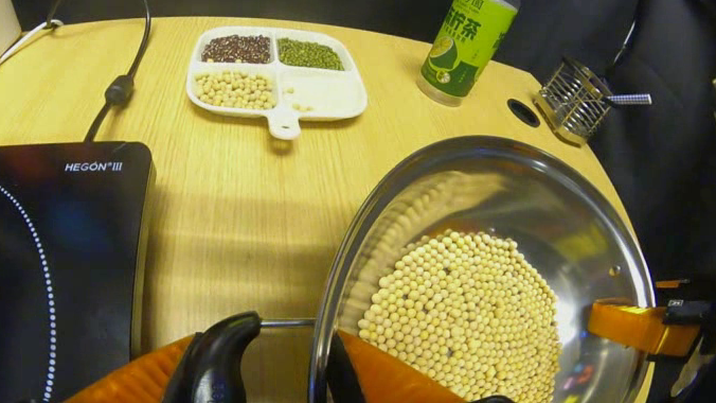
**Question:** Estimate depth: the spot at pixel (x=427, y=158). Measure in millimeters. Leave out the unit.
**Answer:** 164

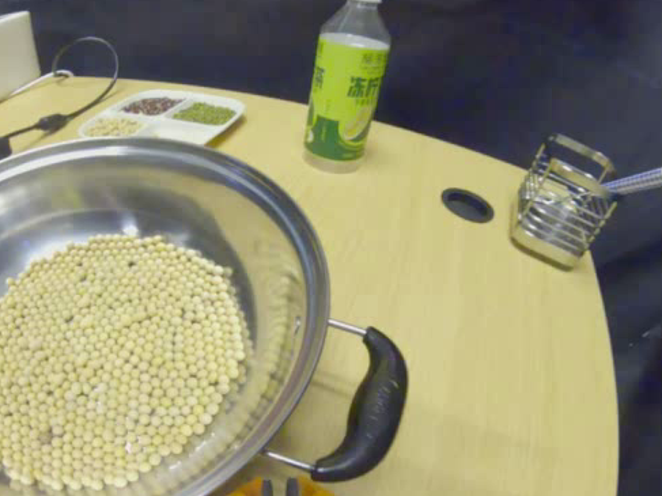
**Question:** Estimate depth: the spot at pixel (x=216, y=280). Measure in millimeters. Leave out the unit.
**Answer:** 236

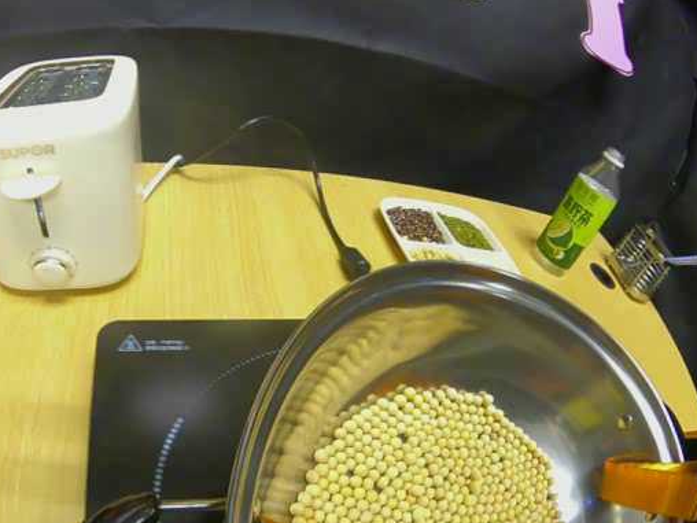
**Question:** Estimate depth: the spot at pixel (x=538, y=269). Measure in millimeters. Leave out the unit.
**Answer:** 530

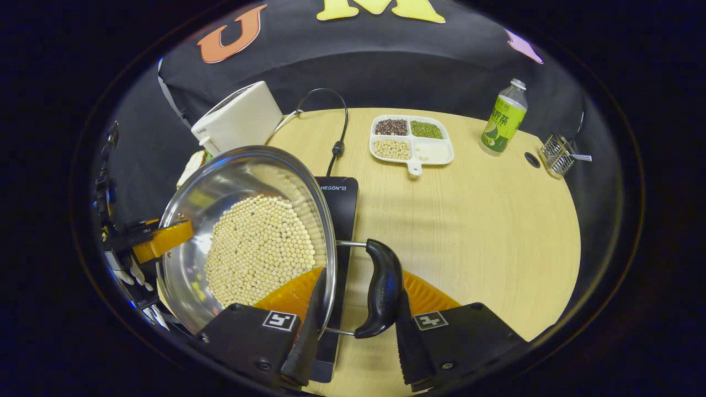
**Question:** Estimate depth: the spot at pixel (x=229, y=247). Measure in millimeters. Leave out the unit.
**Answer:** 192

